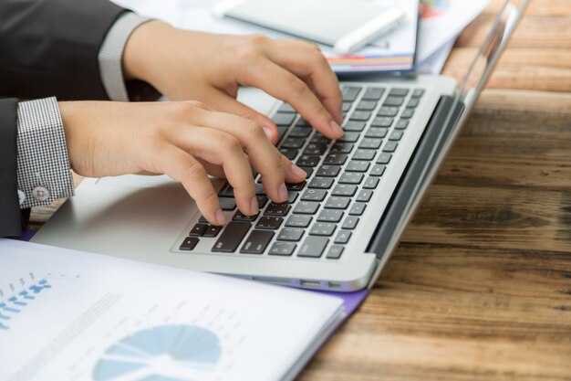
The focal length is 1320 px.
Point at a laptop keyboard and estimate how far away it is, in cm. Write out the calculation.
Location: (325, 182)
Edges: (212, 251), (421, 89)
Size in pixels = sqrt((421 - 212)**2 + (251 - 89)**2) = 264 px
Actual size ~ 19.9 cm
Distance = focal length * actual size / size in pixels = 1320 * 19.9 / 264 = 99.5 cm
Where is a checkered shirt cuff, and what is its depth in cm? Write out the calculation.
Location: (42, 154)
Edges: (39, 100), (44, 204)
Size in pixels = sqrt((44 - 39)**2 + (204 - 100)**2) = 104 px
Actual size ~ 7.9 cm
Distance = focal length * actual size / size in pixels = 1320 * 7.9 / 104 = 100.3 cm
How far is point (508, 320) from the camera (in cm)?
85.0
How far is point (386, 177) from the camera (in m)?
0.99
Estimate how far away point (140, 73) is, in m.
1.19
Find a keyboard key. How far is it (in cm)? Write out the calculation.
Location: (232, 237)
Edges: (216, 251), (246, 222)
Size in pixels = sqrt((246 - 216)**2 + (251 - 222)**2) = 42 px
Actual size ~ 3.0 cm
Distance = focal length * actual size / size in pixels = 1320 * 3.0 / 42 = 94.3 cm
